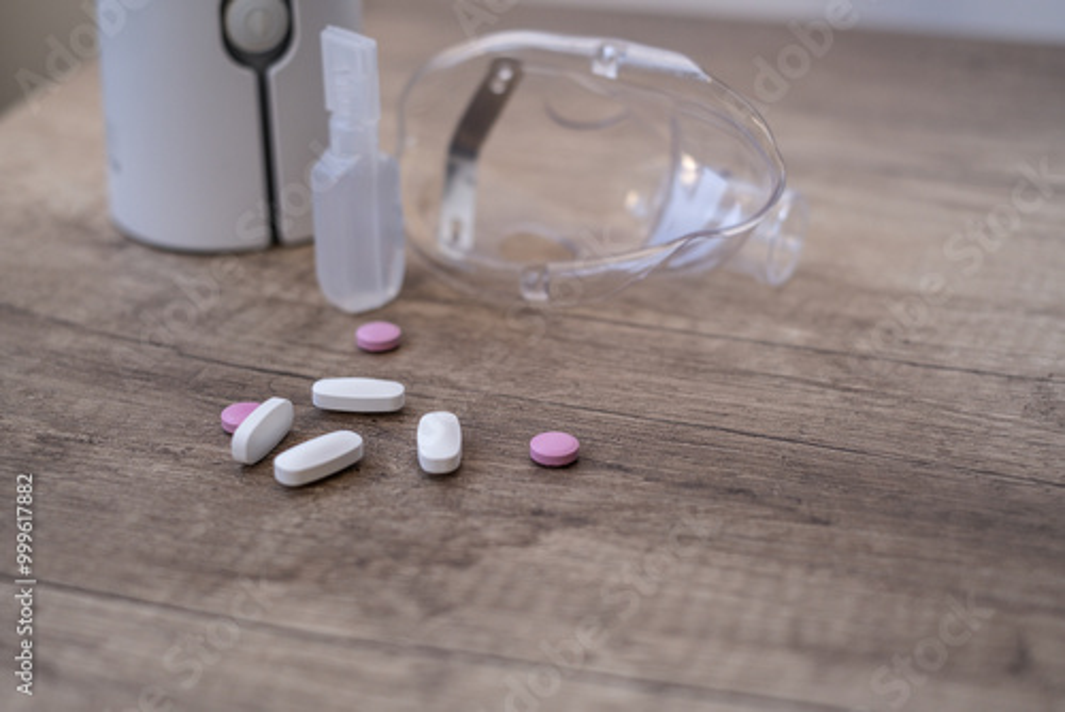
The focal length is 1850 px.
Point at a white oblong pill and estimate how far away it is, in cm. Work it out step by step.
Position in the image: (318, 459)
Endpoints: (273, 474), (361, 442)
Apparent size = √((361 − 273)² + (474 − 442)²) = 94 px
Real size ≈ 1.8 cm
Depth = focal length × real size ÷ apparent size = 1850 × 1.8 ÷ 94 = 35.4 cm
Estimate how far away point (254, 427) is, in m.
0.361
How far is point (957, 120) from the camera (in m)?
0.532
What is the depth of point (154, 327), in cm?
40.9
